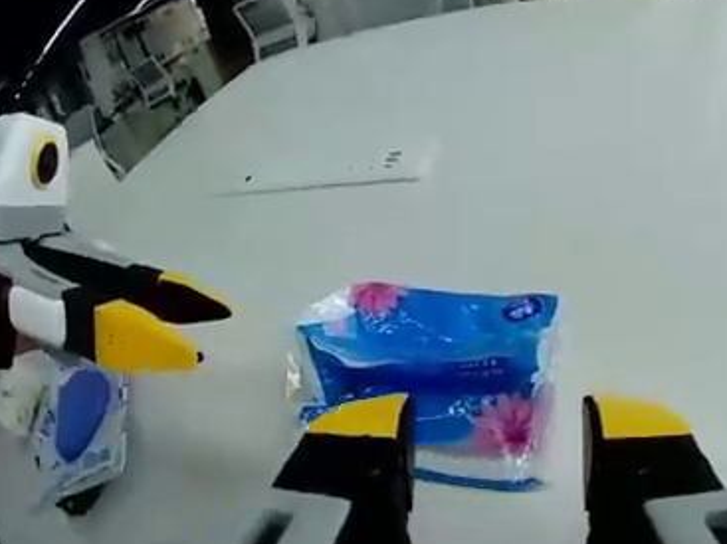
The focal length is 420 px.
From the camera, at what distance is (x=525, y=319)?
20.4cm

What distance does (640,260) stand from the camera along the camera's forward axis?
0.680 ft

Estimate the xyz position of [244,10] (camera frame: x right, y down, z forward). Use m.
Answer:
(-1.021, -1.820, 2.574)

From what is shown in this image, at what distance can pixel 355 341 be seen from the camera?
0.224 m

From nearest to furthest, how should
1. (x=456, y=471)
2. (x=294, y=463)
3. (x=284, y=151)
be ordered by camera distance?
1. (x=294, y=463)
2. (x=456, y=471)
3. (x=284, y=151)

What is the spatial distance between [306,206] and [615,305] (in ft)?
0.948

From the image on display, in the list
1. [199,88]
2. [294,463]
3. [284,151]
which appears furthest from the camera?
[199,88]

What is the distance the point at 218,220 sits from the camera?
0.457m

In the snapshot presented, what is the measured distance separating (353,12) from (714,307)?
42.74 inches

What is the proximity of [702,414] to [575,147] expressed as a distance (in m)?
0.242

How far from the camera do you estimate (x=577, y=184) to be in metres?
0.271

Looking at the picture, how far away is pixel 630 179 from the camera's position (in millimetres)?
251

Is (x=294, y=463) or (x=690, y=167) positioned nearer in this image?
(x=294, y=463)

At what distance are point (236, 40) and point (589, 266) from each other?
3.651 metres

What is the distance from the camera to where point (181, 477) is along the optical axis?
0.244 meters

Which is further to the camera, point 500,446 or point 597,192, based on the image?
point 597,192

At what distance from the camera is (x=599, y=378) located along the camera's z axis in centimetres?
17.8

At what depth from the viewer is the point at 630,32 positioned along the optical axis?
419mm

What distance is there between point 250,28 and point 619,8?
9.418ft

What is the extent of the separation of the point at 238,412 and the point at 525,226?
0.234 meters

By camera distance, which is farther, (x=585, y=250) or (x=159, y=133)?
(x=159, y=133)

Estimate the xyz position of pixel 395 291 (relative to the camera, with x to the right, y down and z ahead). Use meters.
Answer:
(0.019, 0.012, 0.259)

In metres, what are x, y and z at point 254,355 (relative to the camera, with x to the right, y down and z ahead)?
(-0.081, 0.060, 0.291)
